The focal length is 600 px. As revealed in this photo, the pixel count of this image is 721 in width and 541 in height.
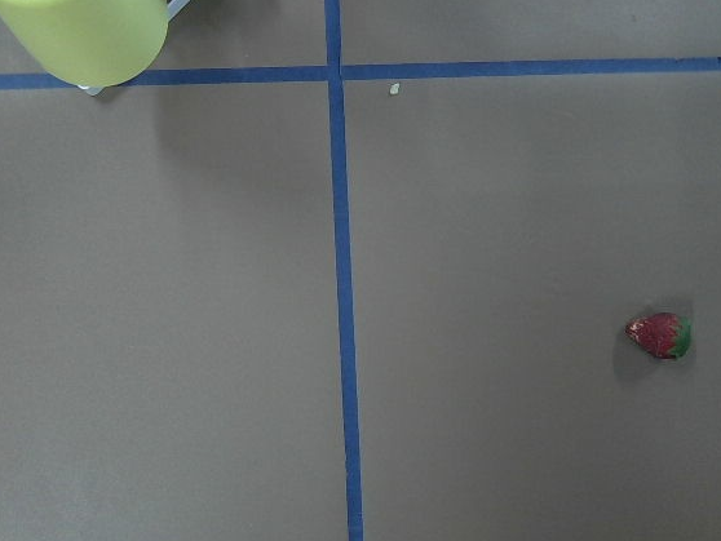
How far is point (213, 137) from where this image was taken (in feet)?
1.28

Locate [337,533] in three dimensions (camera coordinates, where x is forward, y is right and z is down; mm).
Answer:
(399, -15, 175)

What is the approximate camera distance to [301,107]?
39.3 cm

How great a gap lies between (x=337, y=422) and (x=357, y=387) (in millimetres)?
26

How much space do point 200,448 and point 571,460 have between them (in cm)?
24.8

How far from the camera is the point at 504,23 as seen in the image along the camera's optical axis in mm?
404

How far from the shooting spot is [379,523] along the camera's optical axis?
1.315 feet

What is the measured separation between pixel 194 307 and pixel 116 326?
0.05 m

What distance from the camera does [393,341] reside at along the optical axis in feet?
1.31

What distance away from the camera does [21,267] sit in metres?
0.38

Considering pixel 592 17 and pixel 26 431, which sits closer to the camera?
pixel 26 431

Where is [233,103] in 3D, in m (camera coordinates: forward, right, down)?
(0.390, -0.083, -0.109)

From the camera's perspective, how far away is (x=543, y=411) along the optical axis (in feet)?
1.34

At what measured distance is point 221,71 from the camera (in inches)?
15.31

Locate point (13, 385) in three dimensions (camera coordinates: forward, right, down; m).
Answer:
(0.380, -0.223, 0.074)

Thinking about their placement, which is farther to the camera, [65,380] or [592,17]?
[592,17]

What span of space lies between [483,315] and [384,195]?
10.4 centimetres

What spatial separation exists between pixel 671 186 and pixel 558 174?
0.259 ft

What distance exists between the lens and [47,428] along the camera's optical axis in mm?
382

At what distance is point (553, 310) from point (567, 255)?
0.127ft
